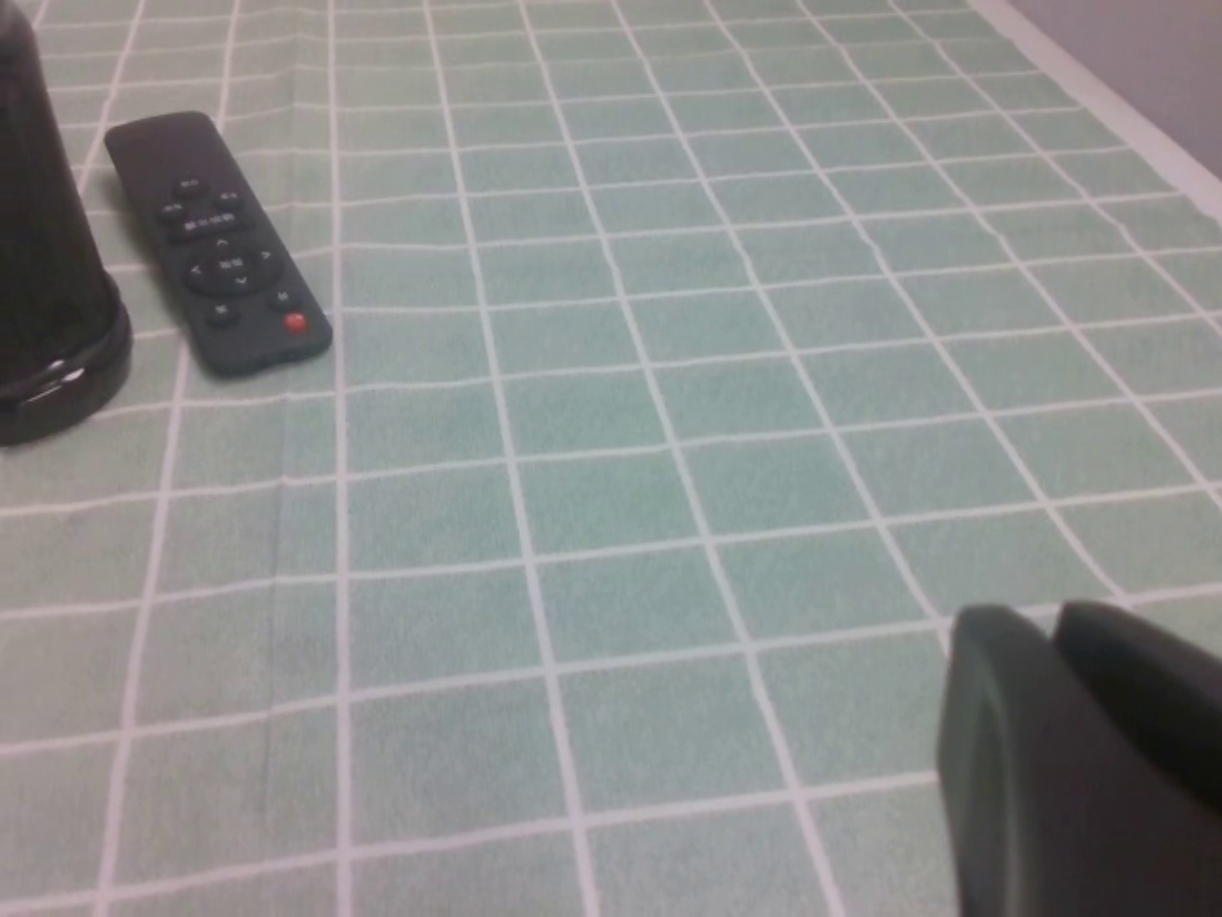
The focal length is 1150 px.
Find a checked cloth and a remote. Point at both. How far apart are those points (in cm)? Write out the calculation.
Checked cloth: at (669, 440), depth ≈ 38.2 cm
Remote: at (216, 237), depth ≈ 43.0 cm
Gap in the image plane ≈ 18.1 cm
Depth gap = 43.0 - 38.2 = 4.8 cm
Total distance = sqrt(gap in the image plane^2 + depth gap^2) = sqrt(18.1^2 + 4.8^2) = 18.7 cm
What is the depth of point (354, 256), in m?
0.457
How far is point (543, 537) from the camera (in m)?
0.345
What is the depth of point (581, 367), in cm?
41.0
